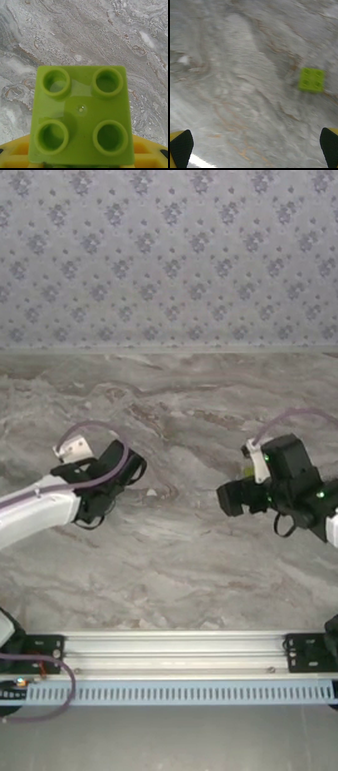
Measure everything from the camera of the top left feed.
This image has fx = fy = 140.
In the camera picture, the vertical way to aim at the lime-green lego brick at (82, 116) is up.
